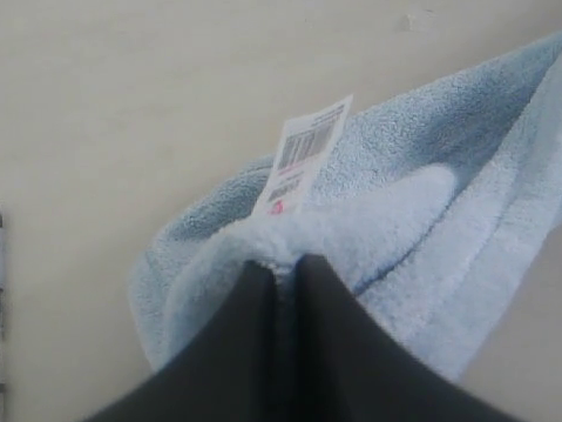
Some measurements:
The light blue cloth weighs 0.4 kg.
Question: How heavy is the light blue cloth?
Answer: It weighs 0.4 kg.

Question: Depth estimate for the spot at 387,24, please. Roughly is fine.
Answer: 16 inches.

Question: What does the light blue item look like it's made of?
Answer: It seems to be made of soft, fluffy terry fabric.

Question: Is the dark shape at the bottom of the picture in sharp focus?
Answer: No, it's blurry

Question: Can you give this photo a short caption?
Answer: Gripper over a crumpled light blue cloth

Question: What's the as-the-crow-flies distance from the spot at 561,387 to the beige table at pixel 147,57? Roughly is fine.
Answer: 13 inches.

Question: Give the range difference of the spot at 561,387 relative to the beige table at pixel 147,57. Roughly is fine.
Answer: -4 inches.

